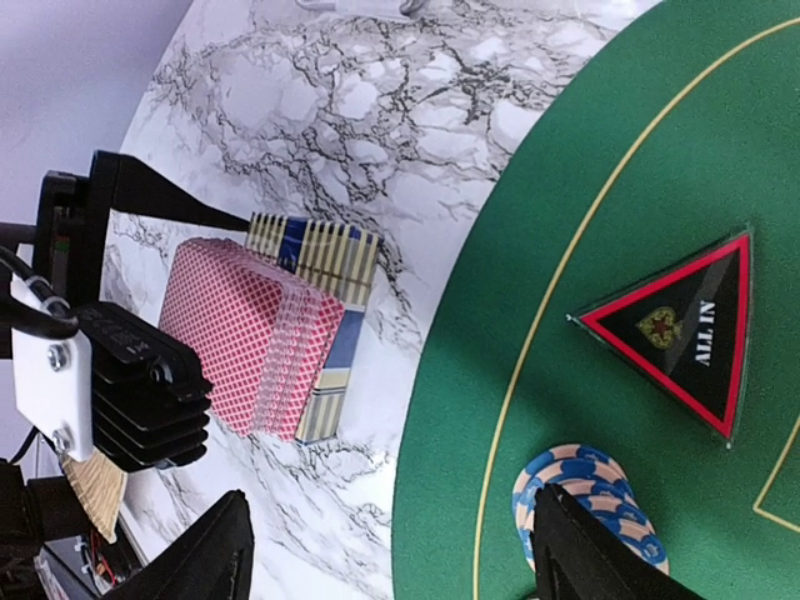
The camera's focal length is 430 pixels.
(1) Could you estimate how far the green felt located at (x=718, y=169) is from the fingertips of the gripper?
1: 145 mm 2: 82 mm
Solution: 1
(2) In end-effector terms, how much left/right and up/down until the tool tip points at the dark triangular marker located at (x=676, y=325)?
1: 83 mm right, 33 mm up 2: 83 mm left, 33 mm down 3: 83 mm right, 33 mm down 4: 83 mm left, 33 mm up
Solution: 1
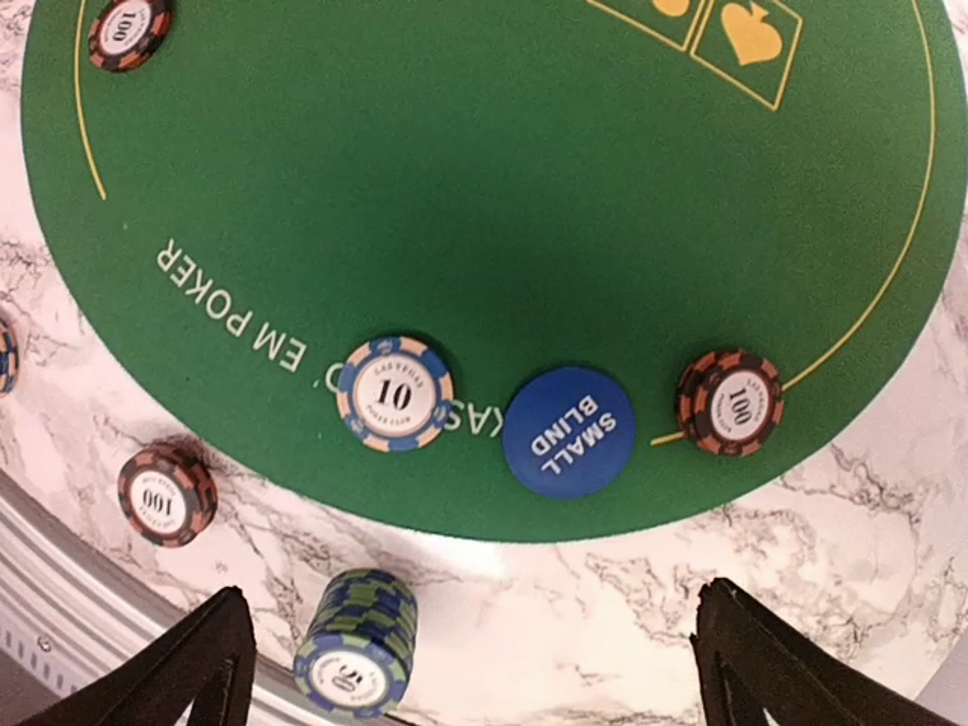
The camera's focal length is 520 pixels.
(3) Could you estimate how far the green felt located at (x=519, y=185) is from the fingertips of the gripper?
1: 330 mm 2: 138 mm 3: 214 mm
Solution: 2
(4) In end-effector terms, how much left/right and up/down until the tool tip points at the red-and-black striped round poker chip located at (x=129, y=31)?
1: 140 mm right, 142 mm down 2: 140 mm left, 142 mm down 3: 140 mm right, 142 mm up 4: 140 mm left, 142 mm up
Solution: 4
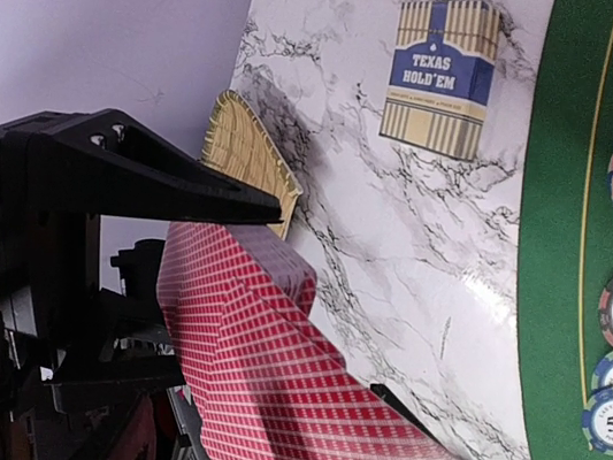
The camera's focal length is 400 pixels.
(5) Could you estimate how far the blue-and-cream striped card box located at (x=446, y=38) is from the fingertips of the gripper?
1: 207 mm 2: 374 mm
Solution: 1
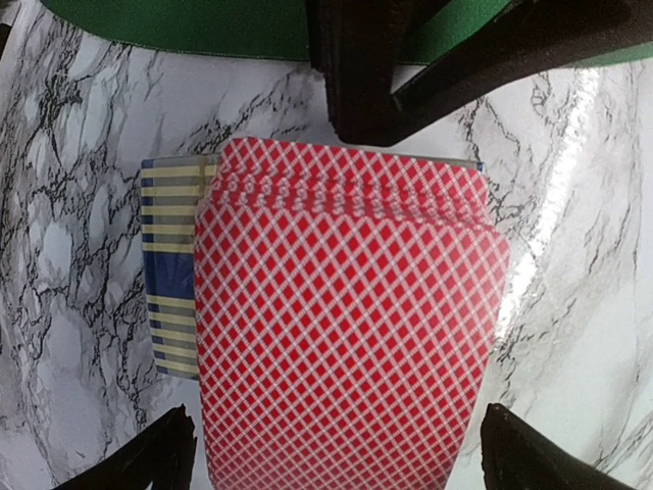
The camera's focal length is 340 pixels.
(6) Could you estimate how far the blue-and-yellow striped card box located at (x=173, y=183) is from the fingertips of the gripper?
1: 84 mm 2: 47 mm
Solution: 1
